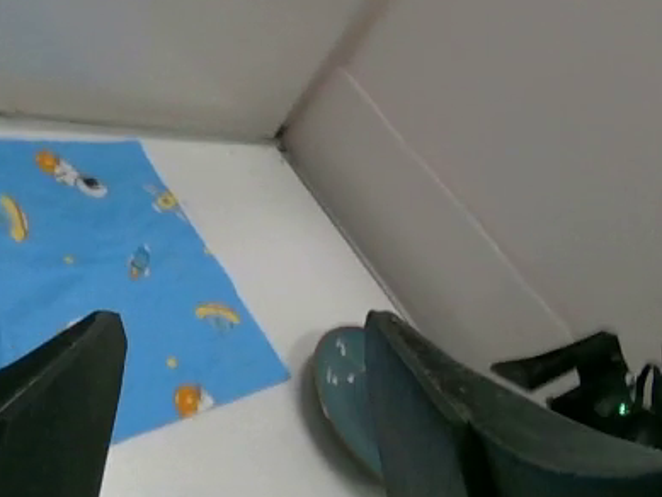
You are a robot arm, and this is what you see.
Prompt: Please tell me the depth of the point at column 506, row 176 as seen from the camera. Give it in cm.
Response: 89.9 cm

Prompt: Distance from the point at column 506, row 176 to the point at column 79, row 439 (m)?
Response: 0.843 m

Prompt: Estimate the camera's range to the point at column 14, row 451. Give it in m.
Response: 0.082 m

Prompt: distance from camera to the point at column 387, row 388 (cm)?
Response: 12.4 cm

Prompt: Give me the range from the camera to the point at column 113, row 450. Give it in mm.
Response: 518 mm

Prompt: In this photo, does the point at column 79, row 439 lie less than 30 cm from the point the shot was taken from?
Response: yep

